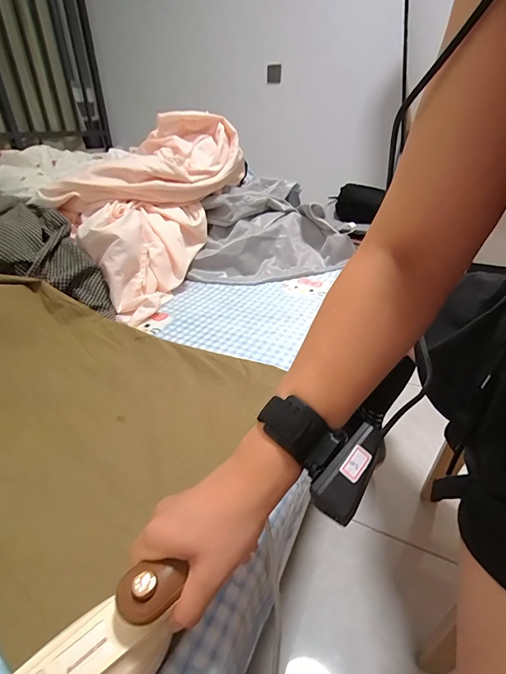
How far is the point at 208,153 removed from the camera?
33.89 inches

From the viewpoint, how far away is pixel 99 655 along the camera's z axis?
0.727ft

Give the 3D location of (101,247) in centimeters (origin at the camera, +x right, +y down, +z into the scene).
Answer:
(-30.6, -18.1, 70.0)

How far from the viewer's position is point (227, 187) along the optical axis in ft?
2.982

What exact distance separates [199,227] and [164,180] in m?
0.130

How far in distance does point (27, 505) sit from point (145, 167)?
0.698m

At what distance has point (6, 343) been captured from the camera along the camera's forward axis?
1.701 feet

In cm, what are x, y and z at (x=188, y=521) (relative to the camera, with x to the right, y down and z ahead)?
(-4.5, 13.0, 24.3)

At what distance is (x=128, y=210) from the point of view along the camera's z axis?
0.760 metres

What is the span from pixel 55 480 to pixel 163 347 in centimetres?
26.0

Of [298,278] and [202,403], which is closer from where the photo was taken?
[202,403]

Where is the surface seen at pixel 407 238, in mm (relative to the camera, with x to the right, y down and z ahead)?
(119, -76, 267)

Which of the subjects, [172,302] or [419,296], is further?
[172,302]

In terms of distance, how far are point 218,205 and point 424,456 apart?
2.763 feet

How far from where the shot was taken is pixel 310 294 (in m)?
0.776

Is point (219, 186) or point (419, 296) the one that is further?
point (219, 186)

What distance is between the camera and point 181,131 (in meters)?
0.910

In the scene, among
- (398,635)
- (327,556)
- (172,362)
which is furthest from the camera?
(327,556)

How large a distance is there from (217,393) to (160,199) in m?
0.541

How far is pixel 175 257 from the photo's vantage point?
77.9 cm

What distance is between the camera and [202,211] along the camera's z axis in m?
0.851

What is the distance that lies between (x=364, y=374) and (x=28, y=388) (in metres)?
0.448

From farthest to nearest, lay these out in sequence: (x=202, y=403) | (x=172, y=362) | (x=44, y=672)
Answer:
1. (x=172, y=362)
2. (x=202, y=403)
3. (x=44, y=672)
